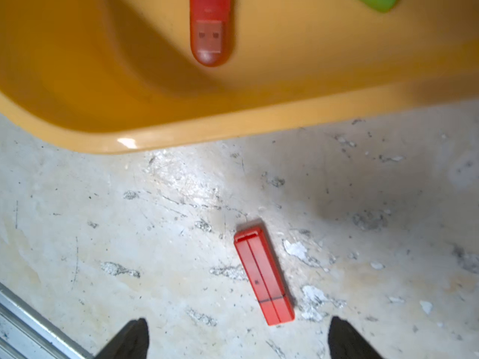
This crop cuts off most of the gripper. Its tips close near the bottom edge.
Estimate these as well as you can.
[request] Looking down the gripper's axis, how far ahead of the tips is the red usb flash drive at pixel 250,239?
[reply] 4.8 cm
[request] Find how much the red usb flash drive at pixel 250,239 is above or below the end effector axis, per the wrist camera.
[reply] 0.7 cm up
